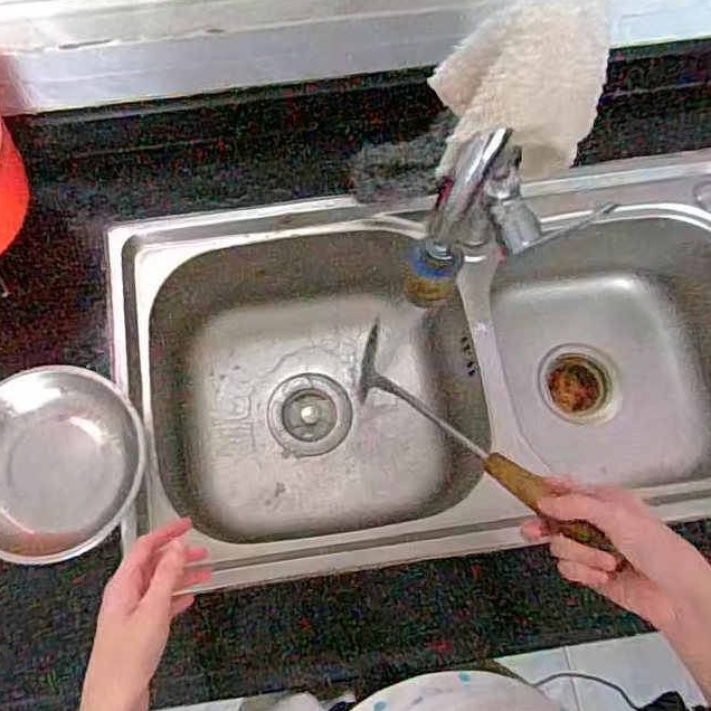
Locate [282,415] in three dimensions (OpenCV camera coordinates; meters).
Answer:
(-0.102, 0.080, 0.855)

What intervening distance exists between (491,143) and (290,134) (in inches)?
15.35

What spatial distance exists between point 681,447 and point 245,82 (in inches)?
27.02

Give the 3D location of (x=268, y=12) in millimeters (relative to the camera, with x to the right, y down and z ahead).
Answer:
(-88, -339, 631)

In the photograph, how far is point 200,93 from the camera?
27.67 inches

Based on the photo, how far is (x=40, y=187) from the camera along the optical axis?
2.177 feet

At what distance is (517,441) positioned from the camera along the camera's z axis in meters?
0.684

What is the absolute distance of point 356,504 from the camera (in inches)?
31.89

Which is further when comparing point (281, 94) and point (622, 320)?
point (622, 320)

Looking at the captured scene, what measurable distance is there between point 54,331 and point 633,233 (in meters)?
0.720

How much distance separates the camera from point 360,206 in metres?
0.740

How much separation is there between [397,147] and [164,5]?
27.6 cm

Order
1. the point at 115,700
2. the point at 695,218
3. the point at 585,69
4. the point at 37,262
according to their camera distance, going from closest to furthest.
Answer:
1. the point at 115,700
2. the point at 585,69
3. the point at 37,262
4. the point at 695,218

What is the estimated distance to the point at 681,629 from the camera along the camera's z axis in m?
0.405

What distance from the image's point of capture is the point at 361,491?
0.817 meters

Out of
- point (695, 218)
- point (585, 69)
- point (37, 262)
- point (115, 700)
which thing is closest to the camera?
point (115, 700)

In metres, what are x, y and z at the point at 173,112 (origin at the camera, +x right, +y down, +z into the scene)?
(-0.205, -0.272, 0.702)

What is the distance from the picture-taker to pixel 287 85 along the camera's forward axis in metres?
0.712

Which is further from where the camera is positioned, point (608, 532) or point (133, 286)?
point (133, 286)

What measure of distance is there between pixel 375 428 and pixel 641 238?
41.7 centimetres

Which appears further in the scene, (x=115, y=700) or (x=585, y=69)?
(x=585, y=69)

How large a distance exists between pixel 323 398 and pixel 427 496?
189 mm

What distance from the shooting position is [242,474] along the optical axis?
2.677 ft
